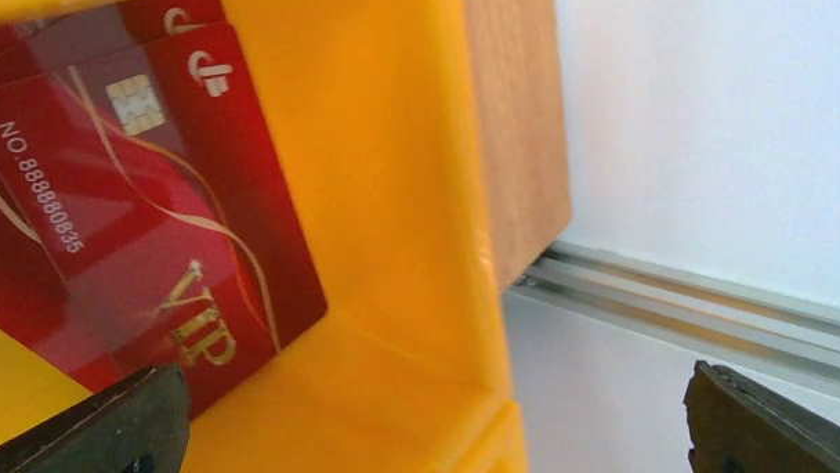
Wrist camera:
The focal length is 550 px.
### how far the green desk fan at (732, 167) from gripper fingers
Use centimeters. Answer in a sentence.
I don't see the green desk fan anywhere in the frame.

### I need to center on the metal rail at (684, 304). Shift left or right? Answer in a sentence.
Measured against the claw, the metal rail at (684, 304) lies right.

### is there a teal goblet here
no

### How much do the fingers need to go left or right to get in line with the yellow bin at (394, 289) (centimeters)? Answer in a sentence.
The left/right gap between the gripper fingers and the yellow bin at (394, 289) measures 1.0 centimeters left.

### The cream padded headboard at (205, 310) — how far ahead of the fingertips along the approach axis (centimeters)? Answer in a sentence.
I can't answer that: there isn't a cream padded headboard in the photo.

